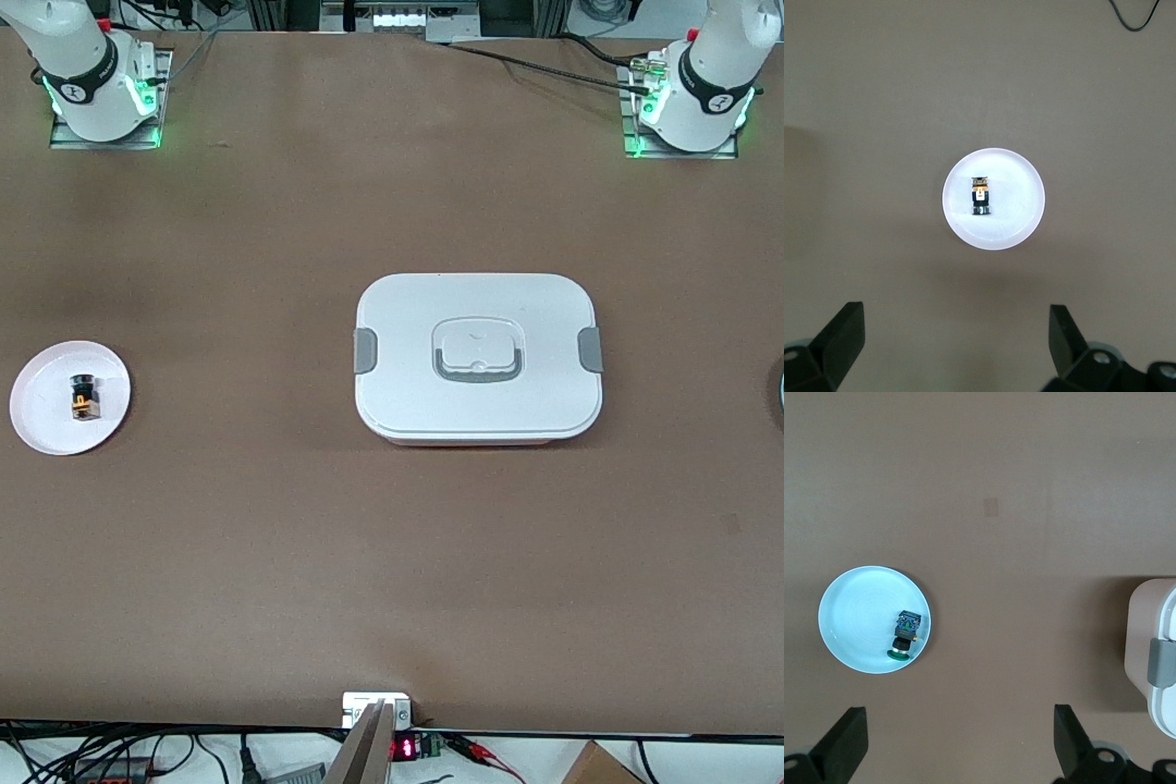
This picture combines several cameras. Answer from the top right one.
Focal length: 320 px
(1) Relative to the TCP, is the small white plate @ (1015, 208) off to the right?
Solution: Yes
(2) how much do we shift the wrist sideways to center the fingers on the orange switch @ (980, 196)
Solution: 0.6 inches right
(3) Robot self-check: advance 25 inches in gripper direction; still short of the orange switch @ (980, 196)?
Solution: No
(4) Along the approach direction, how far must the gripper still advance to reach the small white plate @ (1015, 208)?
Solution: 16.5 inches
